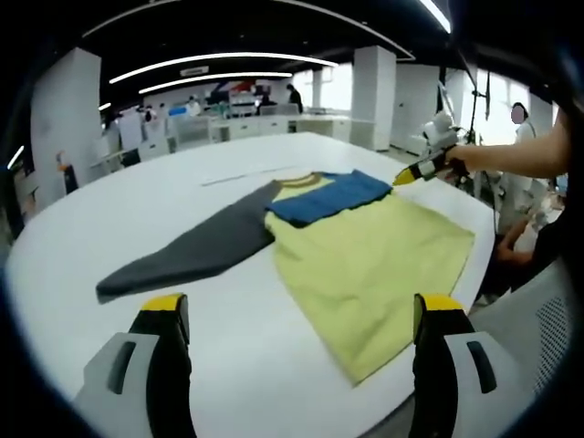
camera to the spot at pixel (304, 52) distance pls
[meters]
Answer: 4.279
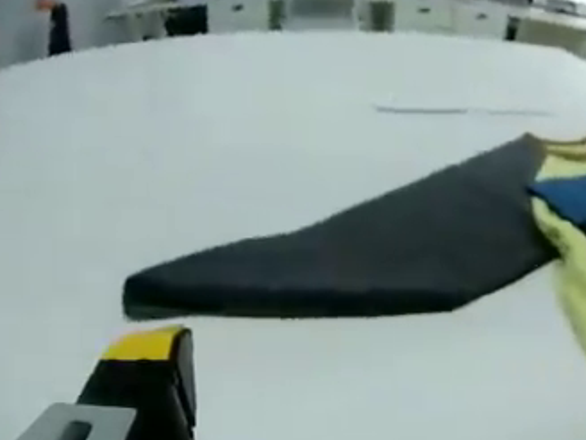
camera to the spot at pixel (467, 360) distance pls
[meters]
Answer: 0.187
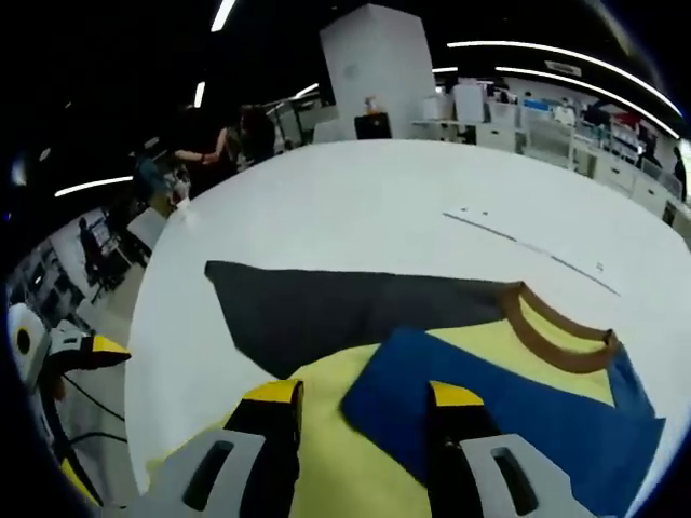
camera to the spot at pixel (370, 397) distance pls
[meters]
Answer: 0.144
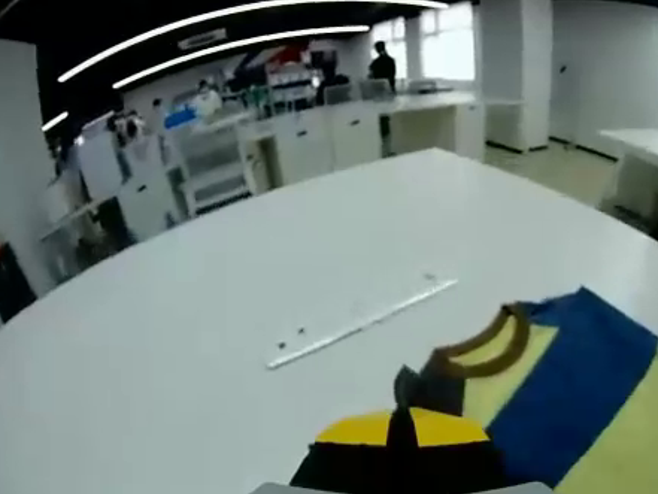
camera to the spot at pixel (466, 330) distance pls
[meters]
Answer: 0.344
